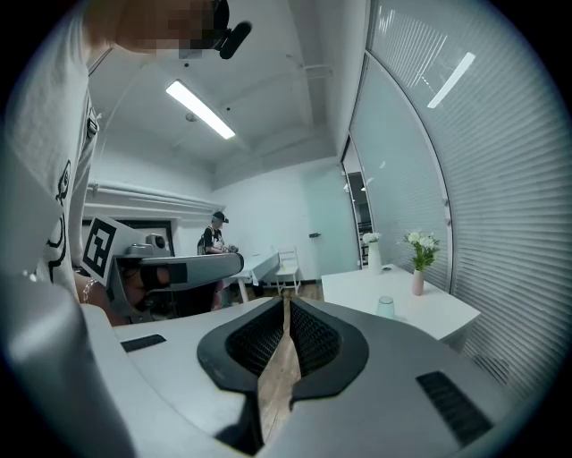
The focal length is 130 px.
what depth is the white vase located at (373, 253) at
I need it in feet. Digits only.

2.8

How much farther away does the surface at (263, 123) sit than the cup located at (384, 307), in feet? Digits only.

6.6

Which one is closer to the lens, the person located at (213, 237) or the surface at (259, 227), in this image?

person located at (213, 237)

For the log: distance between the cup located at (384, 307) and the white vase located at (373, 253), in feet? Digits only.

1.8

What depth does the camera see the surface at (202, 140) at, in feet? Digits only.

7.6

From the camera, how far is the surface at (401, 200), in feet? Digits only.

2.7

What depth would a depth sensor at the camera report for the surface at (255, 242), in feet? Digits only.

9.6

Measure the surface at (259, 227) to the person located at (213, 237), straight line. I need it in feet. Digits only.

3.3

